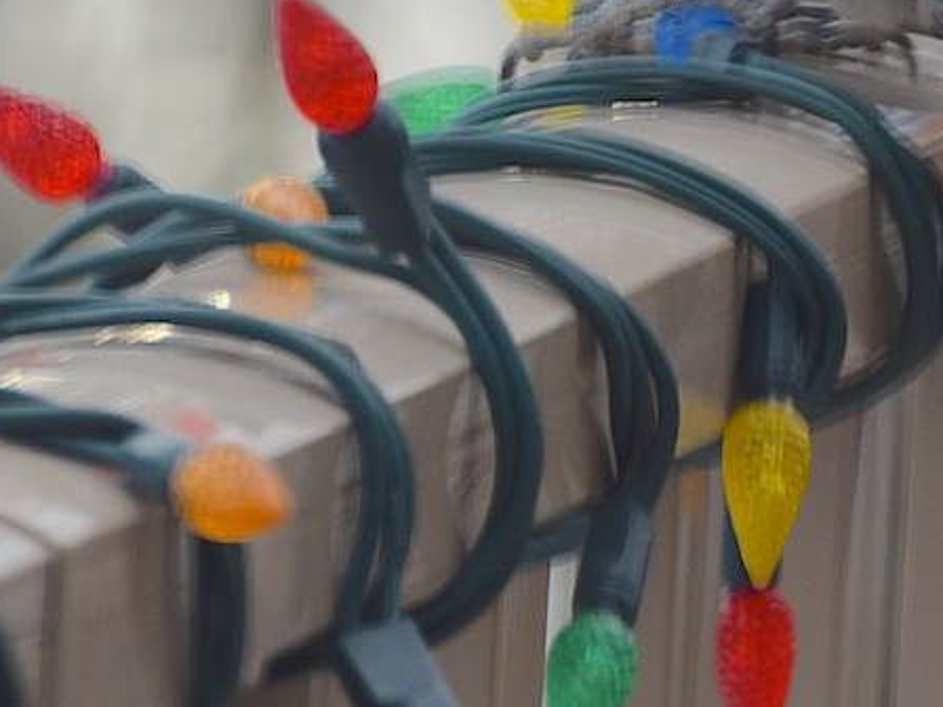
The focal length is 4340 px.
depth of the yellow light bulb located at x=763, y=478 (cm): 53.4
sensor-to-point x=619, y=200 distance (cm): 55.1
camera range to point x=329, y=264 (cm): 52.6
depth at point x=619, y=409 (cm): 52.2
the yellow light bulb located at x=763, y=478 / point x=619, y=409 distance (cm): 2.3
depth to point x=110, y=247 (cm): 53.9
